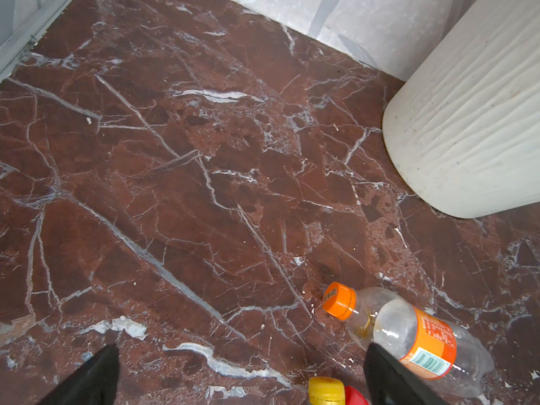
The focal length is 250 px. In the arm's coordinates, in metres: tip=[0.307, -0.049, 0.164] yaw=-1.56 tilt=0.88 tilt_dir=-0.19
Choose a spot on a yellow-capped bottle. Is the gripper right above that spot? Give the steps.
Yellow-capped bottle: pixel (326, 389)
Spot straight below the gripper: (199, 341)
Offset right in the picture ≈ 0.103 m
Offset up in the picture ≈ -0.033 m
Picture right, in the arm's axes = (cos(yaw), sin(yaw)) = (cos(-1.56), sin(-1.56)) = (0.011, -1.000)
Picture up, in the arm's axes = (-sin(yaw), cos(yaw)) = (1.000, 0.011)
Move = offset right × picture right + offset up × picture up = 0.103 × (0.011, -1.000) + (-0.033) × (1.000, 0.011) = (-0.032, -0.103) m
Target = tip + move = (0.307, -0.049) + (-0.032, -0.103) = (0.275, -0.152) m
Distance to move = √((-0.032)² + (-0.103)²) = 0.108 m
Lined up (within 0.02 m)? 0.108 ≥ 0.02, so no
